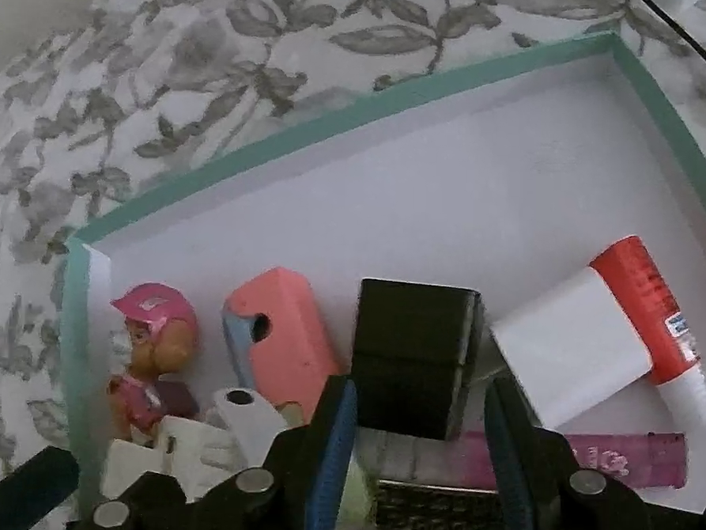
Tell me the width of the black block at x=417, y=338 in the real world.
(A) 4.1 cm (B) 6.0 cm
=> A
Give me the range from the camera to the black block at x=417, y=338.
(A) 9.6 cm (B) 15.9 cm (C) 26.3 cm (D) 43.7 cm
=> B
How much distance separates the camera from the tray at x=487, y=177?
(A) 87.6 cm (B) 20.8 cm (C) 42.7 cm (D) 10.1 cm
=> B
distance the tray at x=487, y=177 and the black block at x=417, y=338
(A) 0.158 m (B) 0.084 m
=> B
